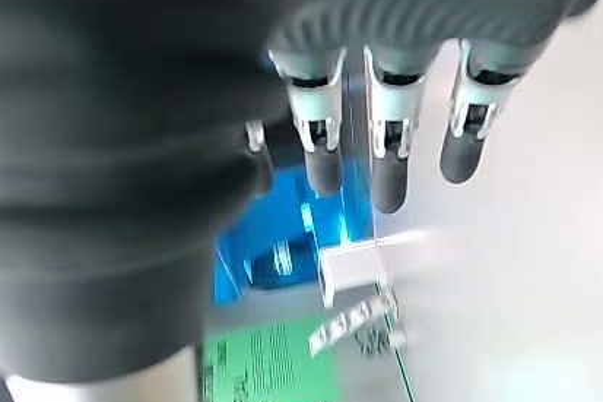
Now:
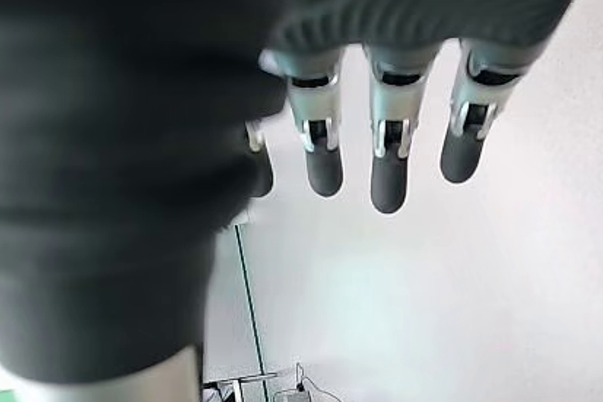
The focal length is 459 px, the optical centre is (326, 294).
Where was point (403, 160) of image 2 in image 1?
on the gripper
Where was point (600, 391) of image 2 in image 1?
out of view
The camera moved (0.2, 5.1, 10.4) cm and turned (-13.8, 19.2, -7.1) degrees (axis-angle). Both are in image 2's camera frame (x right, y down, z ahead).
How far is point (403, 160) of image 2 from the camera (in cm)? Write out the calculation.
Match in image 1: it moves with the camera, so can't triangulate
Depth by eye ~ 18.2 cm
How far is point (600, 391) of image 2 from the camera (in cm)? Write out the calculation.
Match in image 1: out of view, so can't triangulate
Depth by eye ~ 95.8 cm
